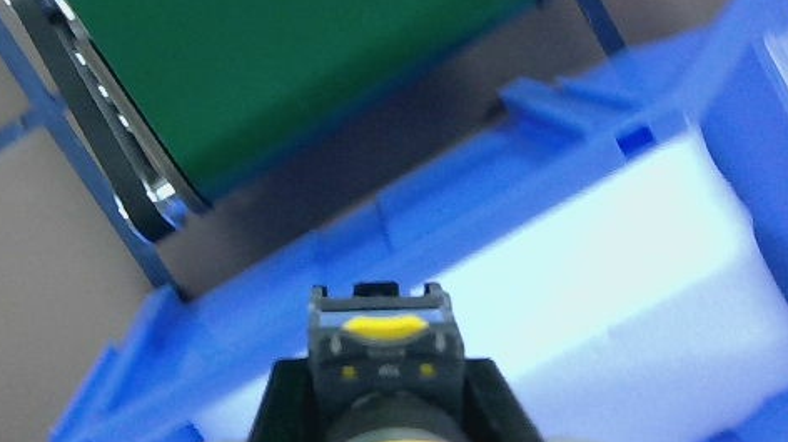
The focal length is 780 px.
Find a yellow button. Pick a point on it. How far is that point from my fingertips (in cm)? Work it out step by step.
Where the fingertips would meet: at (382, 404), depth: about 16.0 cm
Yellow button: at (379, 329), depth: about 14.8 cm
Ahead = object depth - fingertip depth = 14.8 - 16.0 = -1.2 cm
Right of the fingertips: about -0.1 cm
Down from the fingertips: about -1.9 cm
Straight-line distance = sqrt(ahead^2 + right^2 + down^2) = sqrt((-1.2)^2 + (-0.1)^2 + (-1.9)^2) = 2.2 cm
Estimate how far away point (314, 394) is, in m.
0.145
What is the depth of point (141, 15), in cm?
28.5
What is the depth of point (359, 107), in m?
0.295
